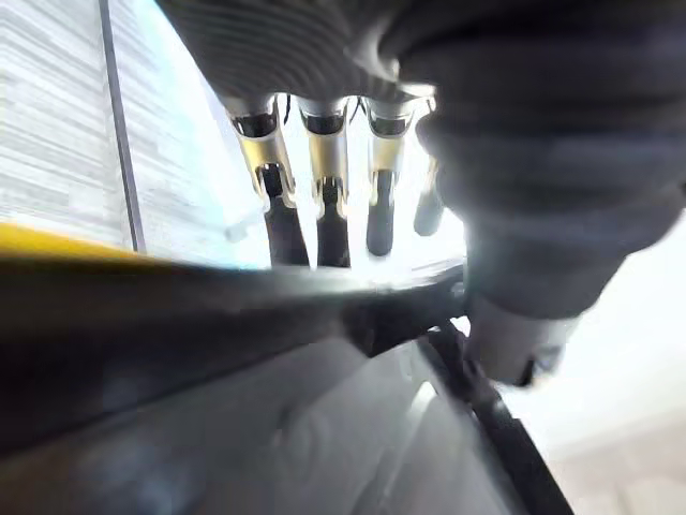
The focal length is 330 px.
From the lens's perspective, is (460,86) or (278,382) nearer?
(460,86)

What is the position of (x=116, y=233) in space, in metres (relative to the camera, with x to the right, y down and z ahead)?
(-0.470, -0.087, 0.677)

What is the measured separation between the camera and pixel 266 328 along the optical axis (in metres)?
0.088

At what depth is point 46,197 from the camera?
0.589 metres

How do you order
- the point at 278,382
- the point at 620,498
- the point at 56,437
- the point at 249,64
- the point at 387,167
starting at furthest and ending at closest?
the point at 620,498
the point at 387,167
the point at 278,382
the point at 249,64
the point at 56,437

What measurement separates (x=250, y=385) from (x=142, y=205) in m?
0.809

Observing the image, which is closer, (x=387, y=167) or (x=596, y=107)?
(x=596, y=107)

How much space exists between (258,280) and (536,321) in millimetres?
79

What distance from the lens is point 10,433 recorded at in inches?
1.77

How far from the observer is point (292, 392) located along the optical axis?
0.315 ft

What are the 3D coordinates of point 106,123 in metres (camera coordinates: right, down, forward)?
(-0.558, -0.349, 0.770)

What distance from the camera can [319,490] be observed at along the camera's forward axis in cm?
8.8

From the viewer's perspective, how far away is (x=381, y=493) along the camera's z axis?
10.3 cm

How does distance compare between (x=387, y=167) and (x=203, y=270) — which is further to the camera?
(x=387, y=167)

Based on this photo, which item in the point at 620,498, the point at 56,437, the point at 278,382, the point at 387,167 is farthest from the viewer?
the point at 620,498

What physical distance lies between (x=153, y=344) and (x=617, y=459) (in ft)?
2.715

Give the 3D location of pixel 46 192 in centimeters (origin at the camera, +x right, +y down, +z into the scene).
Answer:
(-53.8, -14.9, 59.4)

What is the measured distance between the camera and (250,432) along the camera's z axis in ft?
0.266

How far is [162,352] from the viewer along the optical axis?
0.067 meters

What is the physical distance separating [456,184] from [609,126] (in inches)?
1.09

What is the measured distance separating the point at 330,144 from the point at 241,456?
107mm

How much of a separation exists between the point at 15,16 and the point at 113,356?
106.4 cm

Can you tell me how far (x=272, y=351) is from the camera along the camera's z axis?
3.73 inches
